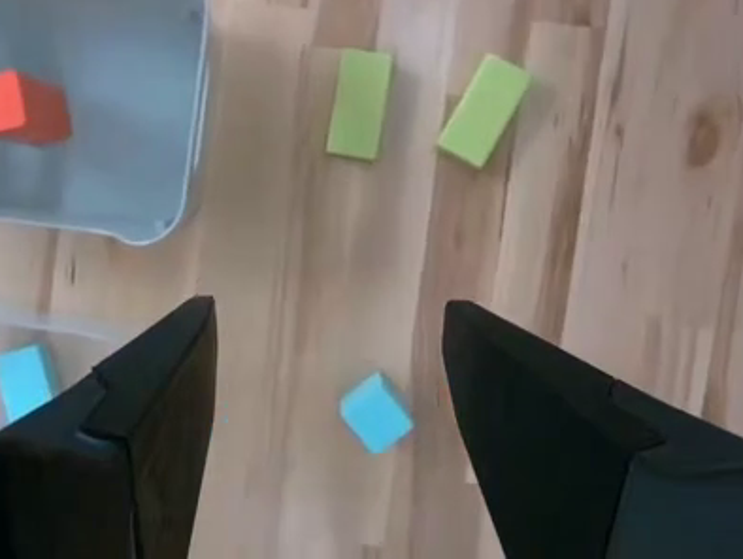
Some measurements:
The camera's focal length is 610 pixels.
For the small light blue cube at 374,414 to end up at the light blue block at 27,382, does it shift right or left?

Left

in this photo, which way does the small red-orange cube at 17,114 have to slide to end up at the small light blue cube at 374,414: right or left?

Right

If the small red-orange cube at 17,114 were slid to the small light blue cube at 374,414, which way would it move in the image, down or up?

Down

